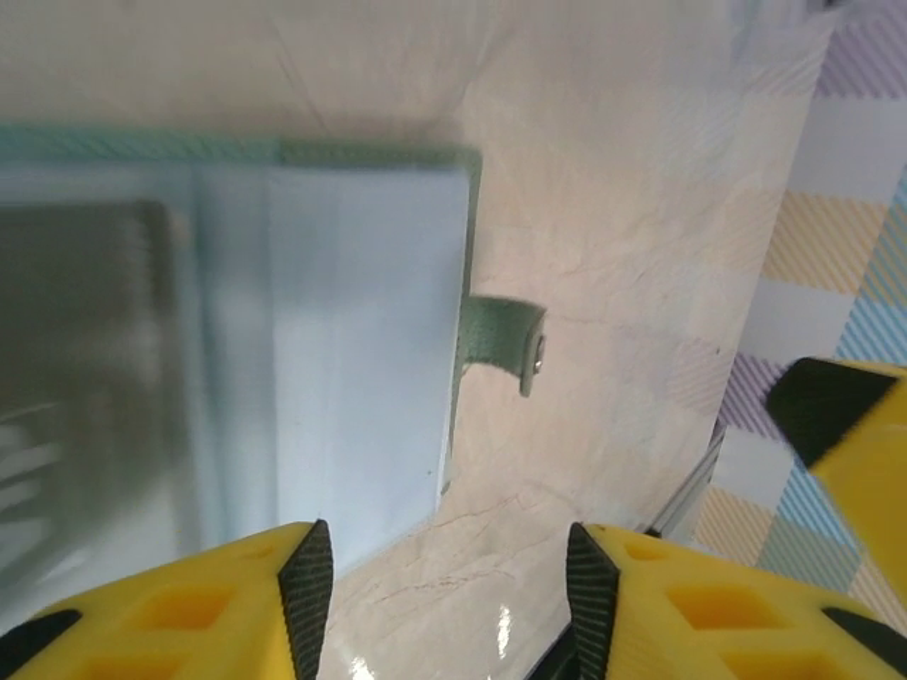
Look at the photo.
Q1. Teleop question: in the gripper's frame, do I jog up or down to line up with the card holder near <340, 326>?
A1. up

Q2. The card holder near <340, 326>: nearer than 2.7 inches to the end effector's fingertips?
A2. yes

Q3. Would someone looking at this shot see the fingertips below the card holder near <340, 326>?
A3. yes

